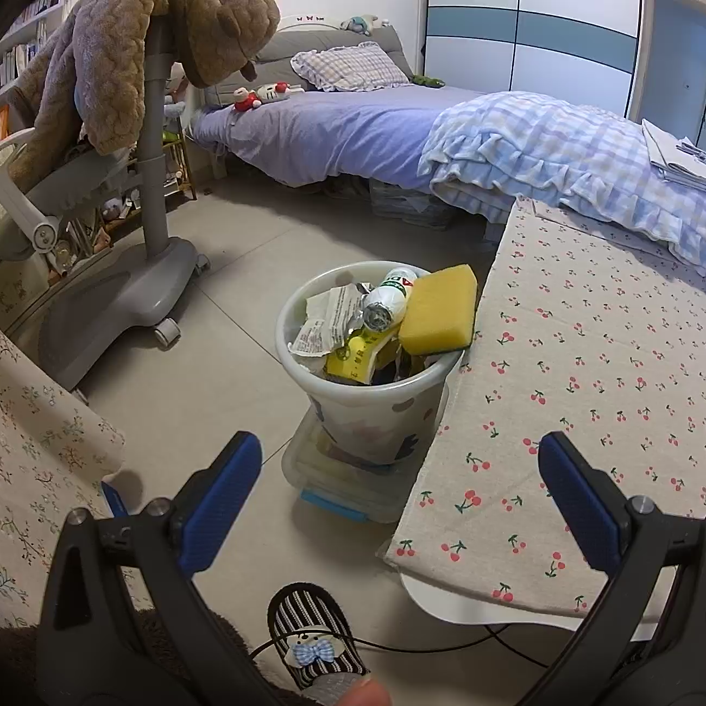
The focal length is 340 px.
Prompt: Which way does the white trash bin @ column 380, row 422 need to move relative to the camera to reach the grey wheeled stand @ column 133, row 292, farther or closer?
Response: Farther

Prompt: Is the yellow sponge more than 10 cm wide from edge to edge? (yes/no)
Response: No

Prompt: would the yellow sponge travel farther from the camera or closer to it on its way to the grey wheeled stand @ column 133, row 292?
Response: Farther

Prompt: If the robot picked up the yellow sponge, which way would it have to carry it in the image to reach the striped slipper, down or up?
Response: Down

